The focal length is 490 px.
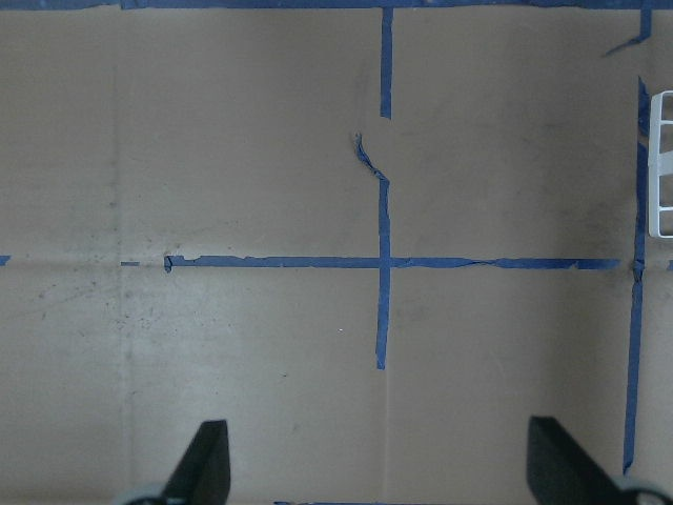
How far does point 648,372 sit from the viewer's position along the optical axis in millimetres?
462

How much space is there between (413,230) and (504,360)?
151 mm

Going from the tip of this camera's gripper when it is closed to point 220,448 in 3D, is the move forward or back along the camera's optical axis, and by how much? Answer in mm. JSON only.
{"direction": "back", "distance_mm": 24}

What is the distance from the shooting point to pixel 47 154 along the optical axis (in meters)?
0.457

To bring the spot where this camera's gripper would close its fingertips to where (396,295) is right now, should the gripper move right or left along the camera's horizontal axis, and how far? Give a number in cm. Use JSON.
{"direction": "right", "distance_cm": 4.1}

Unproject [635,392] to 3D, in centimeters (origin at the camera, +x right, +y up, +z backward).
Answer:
(28.0, -13.7, -46.3)

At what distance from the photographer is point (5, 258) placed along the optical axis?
1.518ft

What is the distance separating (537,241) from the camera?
45.6 cm

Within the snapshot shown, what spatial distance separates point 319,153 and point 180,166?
131 millimetres

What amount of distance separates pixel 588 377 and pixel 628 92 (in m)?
0.270

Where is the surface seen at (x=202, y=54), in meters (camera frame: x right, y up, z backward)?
(-0.130, 0.181, -0.450)

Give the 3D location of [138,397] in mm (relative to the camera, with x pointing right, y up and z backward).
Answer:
(-197, -143, -469)

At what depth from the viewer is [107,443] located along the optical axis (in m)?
0.472

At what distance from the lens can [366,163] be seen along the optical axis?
1.491ft

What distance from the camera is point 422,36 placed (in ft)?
1.467

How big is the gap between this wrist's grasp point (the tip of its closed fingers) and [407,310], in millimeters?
306

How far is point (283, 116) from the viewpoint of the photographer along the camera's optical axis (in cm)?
45.3

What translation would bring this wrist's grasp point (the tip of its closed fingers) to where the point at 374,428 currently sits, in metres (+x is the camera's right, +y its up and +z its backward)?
(0.020, -0.113, -0.309)

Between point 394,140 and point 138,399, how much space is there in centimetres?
34.9

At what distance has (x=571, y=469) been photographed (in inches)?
4.59

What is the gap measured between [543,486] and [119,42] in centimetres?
48.6

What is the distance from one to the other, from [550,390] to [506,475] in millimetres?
92
